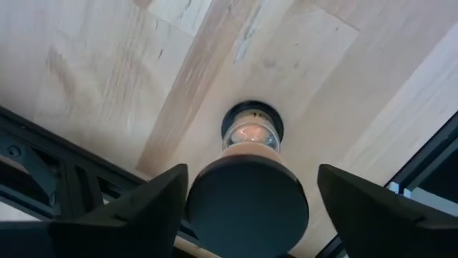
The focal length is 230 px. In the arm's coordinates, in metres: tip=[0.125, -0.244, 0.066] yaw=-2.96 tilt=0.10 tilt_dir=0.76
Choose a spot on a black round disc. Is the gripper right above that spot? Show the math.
Black round disc: at (247, 207)
Where the gripper would land: (252, 171)
Error right in the image ≈ -0.001 m
Error up in the image ≈ 0.003 m
Image right, in the arm's axes = (cos(yaw), sin(yaw)) = (cos(-2.96), sin(-2.96)) = (-0.984, -0.181)
Image up, in the arm's axes = (-sin(yaw), cos(yaw)) = (0.181, -0.984)
Move = error right * image right + error up * image up = -0.001 * (-0.984, -0.181) + 0.003 * (0.181, -0.984) = (0.002, -0.003) m
New position = tip + move = (0.125, -0.244) + (0.002, -0.003) = (0.127, -0.247) m
Length of the move = sqrt(0.002^2 + (-0.003)^2) = 0.004 m
Lined up (within 0.02 m)? 0.004 < 0.02, so yes
